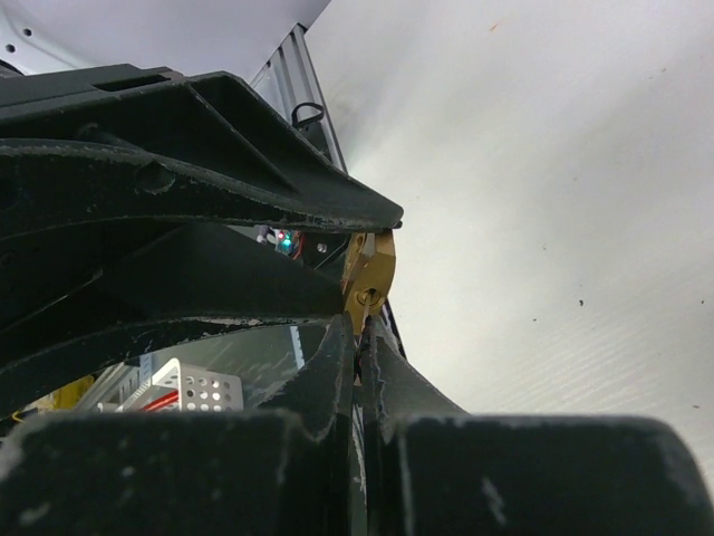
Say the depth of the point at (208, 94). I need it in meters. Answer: 0.157 meters
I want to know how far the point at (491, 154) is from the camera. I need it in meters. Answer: 0.399 meters
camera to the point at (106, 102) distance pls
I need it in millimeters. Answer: 123 millimeters
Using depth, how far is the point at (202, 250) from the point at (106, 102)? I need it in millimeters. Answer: 70 millimeters
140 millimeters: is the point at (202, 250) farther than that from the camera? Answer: yes
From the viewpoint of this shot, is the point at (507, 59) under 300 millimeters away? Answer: no
